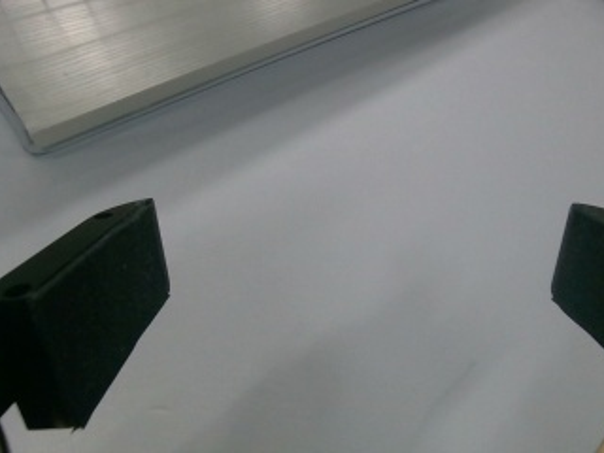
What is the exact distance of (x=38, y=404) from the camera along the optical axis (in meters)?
0.07

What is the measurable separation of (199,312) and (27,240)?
0.09 metres

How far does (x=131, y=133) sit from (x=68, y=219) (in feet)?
0.20

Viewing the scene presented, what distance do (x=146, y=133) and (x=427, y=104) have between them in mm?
162

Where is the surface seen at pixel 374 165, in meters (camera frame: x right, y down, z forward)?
(0.038, -0.032, 0.211)

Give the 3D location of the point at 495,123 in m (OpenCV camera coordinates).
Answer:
(0.113, -0.060, 0.231)

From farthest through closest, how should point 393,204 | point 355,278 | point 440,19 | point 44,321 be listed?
point 440,19 > point 393,204 > point 355,278 > point 44,321

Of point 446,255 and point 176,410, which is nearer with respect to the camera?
point 176,410

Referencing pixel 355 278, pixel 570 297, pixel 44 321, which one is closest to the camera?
pixel 44 321

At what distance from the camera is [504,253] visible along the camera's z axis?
0.18 metres

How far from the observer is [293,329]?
0.516ft

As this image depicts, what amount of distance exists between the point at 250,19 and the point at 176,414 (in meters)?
0.24

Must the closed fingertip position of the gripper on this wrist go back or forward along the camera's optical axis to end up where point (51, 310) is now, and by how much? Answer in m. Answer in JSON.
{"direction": "back", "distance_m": 0.047}

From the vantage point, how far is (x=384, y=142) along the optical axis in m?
0.22

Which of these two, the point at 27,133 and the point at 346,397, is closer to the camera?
the point at 346,397

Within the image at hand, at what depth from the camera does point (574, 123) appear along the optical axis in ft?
0.76

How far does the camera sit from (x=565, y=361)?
0.15 m

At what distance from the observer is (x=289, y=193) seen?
200 mm

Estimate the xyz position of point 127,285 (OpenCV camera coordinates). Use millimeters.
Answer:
(-34, 12, 82)

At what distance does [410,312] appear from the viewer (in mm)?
160

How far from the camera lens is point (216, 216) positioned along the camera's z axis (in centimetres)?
19.2

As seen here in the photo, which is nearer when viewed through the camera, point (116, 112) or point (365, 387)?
point (365, 387)

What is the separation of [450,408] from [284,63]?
0.22 meters

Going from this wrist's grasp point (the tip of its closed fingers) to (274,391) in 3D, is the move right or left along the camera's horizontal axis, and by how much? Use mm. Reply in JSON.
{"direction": "left", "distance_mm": 28}

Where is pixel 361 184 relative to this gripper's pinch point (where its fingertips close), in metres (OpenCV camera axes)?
(0.012, -0.023, 0.092)

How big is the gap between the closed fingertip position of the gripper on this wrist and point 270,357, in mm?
68

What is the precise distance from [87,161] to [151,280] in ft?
0.50
